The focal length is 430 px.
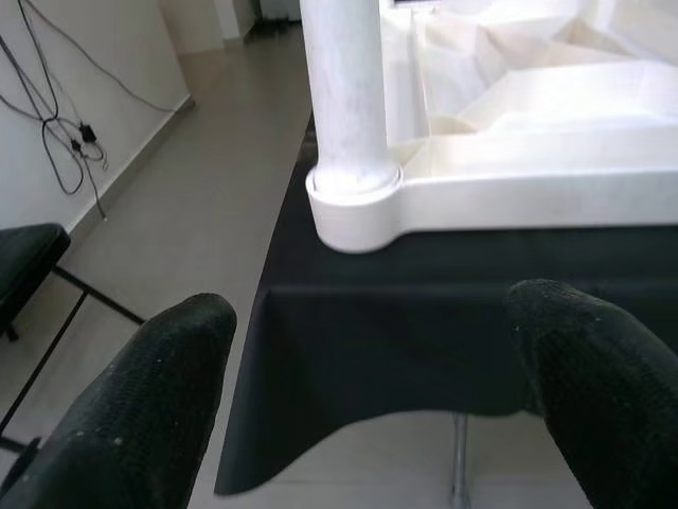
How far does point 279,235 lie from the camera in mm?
265

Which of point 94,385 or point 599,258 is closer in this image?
point 94,385

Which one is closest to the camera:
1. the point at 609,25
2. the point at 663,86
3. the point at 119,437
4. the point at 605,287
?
the point at 119,437

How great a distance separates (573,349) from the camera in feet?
0.242

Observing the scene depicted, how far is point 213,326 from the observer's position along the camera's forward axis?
0.087 m

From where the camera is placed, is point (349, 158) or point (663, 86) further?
point (663, 86)

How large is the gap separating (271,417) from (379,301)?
0.103m

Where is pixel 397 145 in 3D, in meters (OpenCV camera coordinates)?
(0.030, -0.062, 0.246)

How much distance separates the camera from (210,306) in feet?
0.302

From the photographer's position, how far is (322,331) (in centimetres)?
24.5

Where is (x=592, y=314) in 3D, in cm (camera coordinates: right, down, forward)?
(4.4, 1.1, 7.6)

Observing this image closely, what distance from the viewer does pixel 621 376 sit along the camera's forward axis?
6.5 centimetres

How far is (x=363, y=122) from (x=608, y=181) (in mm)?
129

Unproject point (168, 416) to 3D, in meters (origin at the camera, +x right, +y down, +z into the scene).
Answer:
(-0.027, 0.025, 0.067)

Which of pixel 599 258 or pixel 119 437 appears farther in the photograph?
pixel 599 258

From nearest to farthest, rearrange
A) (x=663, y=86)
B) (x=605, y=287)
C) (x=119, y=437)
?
(x=119, y=437) → (x=605, y=287) → (x=663, y=86)

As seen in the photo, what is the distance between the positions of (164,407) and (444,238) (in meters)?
0.202

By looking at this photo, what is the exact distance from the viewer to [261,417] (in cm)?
25.2

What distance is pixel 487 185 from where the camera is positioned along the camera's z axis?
0.741 feet

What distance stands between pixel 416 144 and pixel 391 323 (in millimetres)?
104

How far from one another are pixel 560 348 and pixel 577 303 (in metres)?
0.010

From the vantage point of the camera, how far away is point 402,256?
0.789 feet

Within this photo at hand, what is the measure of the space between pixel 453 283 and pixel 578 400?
0.494 feet
